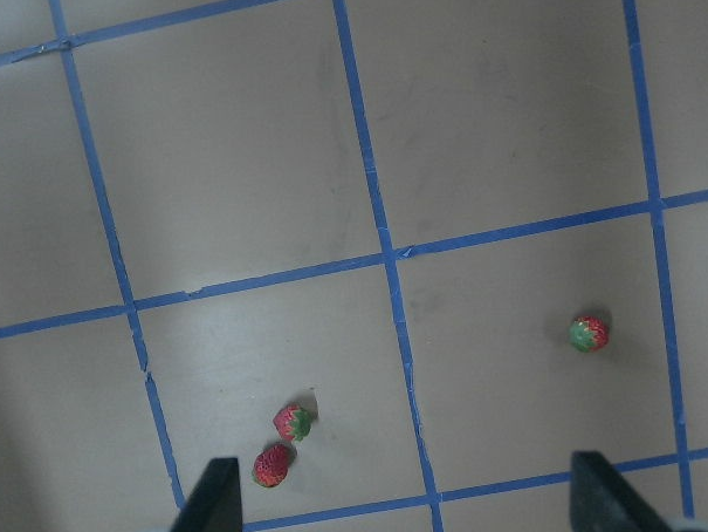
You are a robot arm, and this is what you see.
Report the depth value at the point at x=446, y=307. Around 19.4 in.
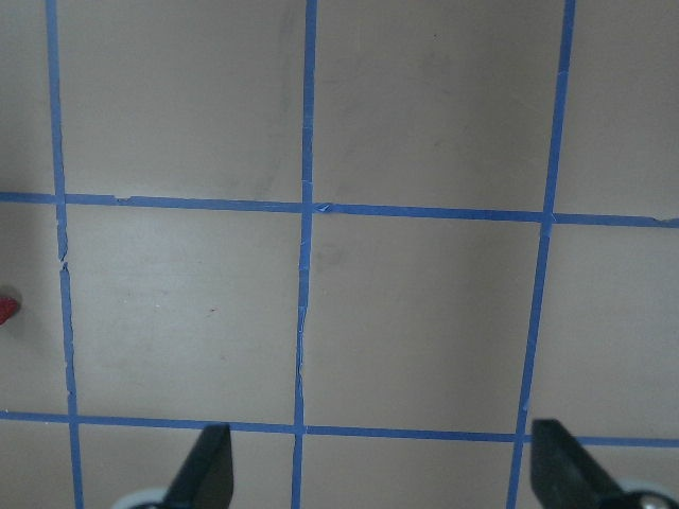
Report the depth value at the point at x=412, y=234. Around 19.3 in.
